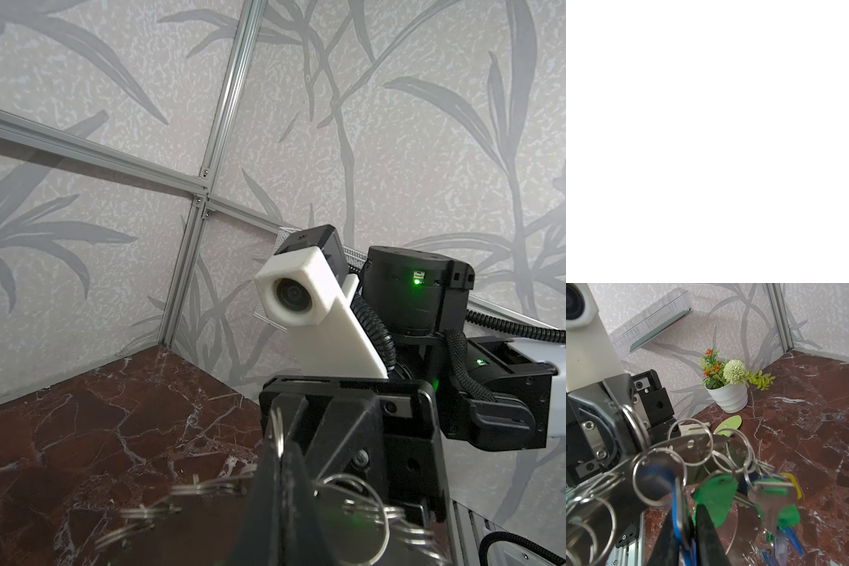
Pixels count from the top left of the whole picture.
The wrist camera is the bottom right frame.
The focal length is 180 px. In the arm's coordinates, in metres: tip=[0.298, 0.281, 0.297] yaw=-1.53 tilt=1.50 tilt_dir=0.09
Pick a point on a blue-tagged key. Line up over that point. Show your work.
Blue-tagged key: at (677, 513)
Where the gripper would land: (683, 512)
Error right in the picture ≈ 0.009 m (measured in the arm's xy plane; from this camera angle, the point appears left of the landing spot)
Error up in the picture ≈ -0.013 m
Picture right, in the arm's axes = (cos(yaw), sin(yaw)) = (cos(-1.53), sin(-1.53)) = (0.041, -0.999)
Picture up, in the arm's axes = (-sin(yaw), cos(yaw)) = (0.999, 0.041)
Move = error right × picture right + error up × picture up = 0.009 × (0.041, -0.999) + (-0.013) × (0.999, 0.041) = (-0.013, -0.010) m
New position = tip + move = (0.298, 0.281) + (-0.013, -0.010) = (0.285, 0.271) m
Distance to move = √((-0.013)² + (-0.010)²) = 0.016 m
Lined up to begin with (within 0.02 m)? 0.016 < 0.02, so yes
